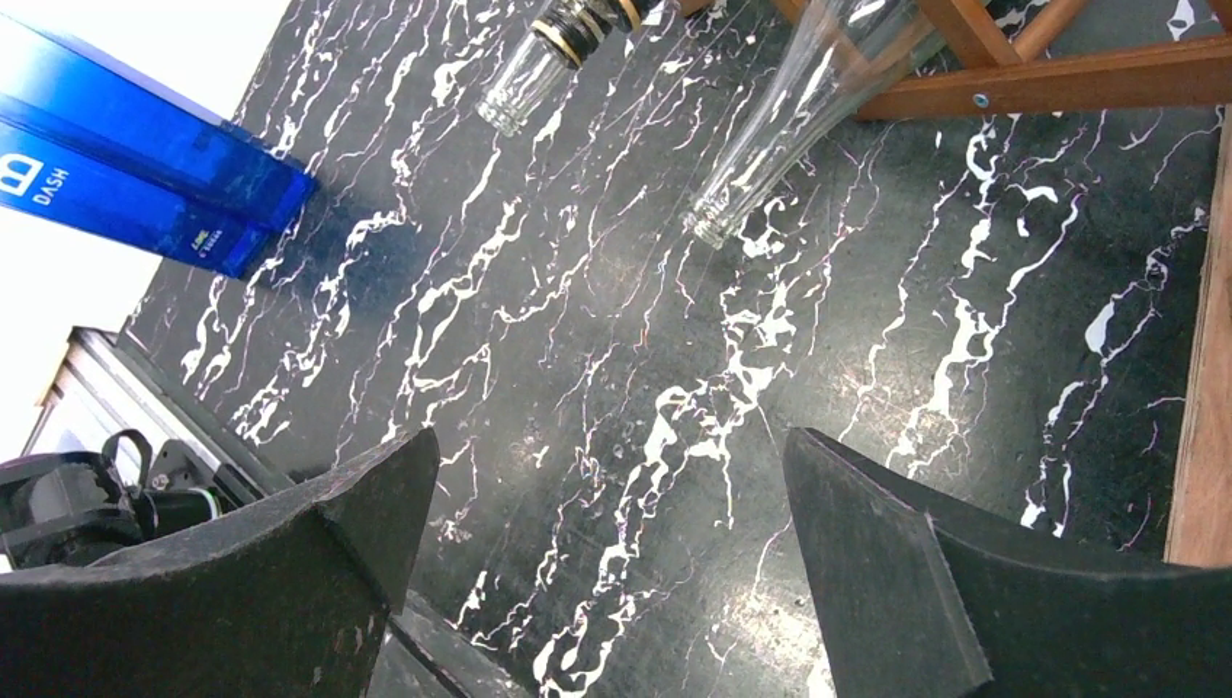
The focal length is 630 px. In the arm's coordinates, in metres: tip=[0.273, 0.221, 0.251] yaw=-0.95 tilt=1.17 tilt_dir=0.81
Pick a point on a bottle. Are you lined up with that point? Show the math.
Bottle: pixel (862, 39)
Going straight down, the gripper lands at: (781, 485)
Gap right in the image ≈ 0.069 m
Gap up in the image ≈ 0.196 m
Image right, in the arm's axes = (cos(yaw), sin(yaw)) = (cos(-0.95), sin(-0.95)) = (0.582, -0.813)
Image up, in the arm's axes = (-sin(yaw), cos(yaw)) = (0.813, 0.582)
Move = gap right × image right + gap up × image up = 0.069 × (0.582, -0.813) + 0.196 × (0.813, 0.582) = (0.200, 0.058) m
Target = tip + move = (0.273, 0.221) + (0.200, 0.058) = (0.473, 0.279) m
Length of the move = √(0.200² + 0.058²) = 0.208 m
Lined up (within 0.02 m)? 0.208 ≥ 0.02, so no
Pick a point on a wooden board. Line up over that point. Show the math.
Wooden board: pixel (1199, 527)
Going straight down, the gripper lands at: (781, 485)
Gap right in the image ≈ 0.181 m
Gap up in the image ≈ -0.024 m
Image right, in the arm's axes = (cos(yaw), sin(yaw)) = (cos(-0.95), sin(-0.95)) = (0.582, -0.813)
Image up, in the arm's axes = (-sin(yaw), cos(yaw)) = (0.813, 0.582)
Move = gap right × image right + gap up × image up = 0.181 × (0.582, -0.813) + (-0.024) × (0.813, 0.582) = (0.086, -0.161) m
Target = tip + move = (0.273, 0.221) + (0.086, -0.161) = (0.359, 0.060) m
Length of the move = √(0.086² + (-0.161)²) = 0.183 m
Lined up before the move (within 0.02 m)? 0.183 ≥ 0.02, so no
